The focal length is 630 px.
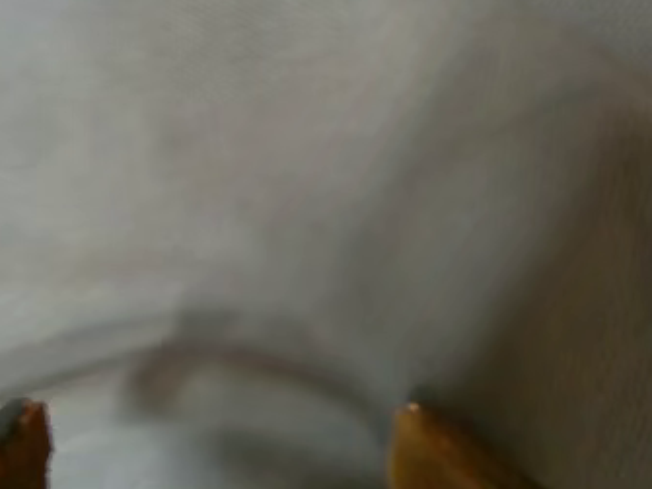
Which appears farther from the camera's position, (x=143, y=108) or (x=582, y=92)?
(x=143, y=108)

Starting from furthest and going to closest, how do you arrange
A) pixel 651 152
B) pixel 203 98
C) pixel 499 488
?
1. pixel 203 98
2. pixel 651 152
3. pixel 499 488

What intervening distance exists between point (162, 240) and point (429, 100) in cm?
5.9

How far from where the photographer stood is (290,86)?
12.0 centimetres

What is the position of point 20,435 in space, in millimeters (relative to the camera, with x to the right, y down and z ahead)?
(-40, 25, 79)

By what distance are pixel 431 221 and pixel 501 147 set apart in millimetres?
17

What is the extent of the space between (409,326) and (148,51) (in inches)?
2.93

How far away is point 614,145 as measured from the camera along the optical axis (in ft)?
0.345

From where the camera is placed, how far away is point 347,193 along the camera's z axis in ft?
0.382

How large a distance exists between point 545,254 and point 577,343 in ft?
0.047

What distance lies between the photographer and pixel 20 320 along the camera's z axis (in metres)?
0.139

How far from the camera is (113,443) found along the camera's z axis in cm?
13.7

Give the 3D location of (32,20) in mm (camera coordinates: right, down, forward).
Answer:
(-65, -50, 129)

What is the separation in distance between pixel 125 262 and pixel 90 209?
1.4 cm

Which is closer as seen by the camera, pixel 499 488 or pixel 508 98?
pixel 499 488

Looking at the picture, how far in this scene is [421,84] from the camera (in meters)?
0.113

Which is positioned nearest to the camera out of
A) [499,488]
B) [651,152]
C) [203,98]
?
[499,488]

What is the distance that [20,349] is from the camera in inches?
5.50

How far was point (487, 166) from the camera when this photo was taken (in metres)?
0.111

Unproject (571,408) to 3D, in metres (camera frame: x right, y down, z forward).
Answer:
(0.037, 0.025, 0.107)

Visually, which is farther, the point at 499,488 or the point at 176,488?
the point at 176,488

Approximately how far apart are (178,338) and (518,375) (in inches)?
2.55

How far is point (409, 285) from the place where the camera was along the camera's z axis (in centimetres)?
11.5
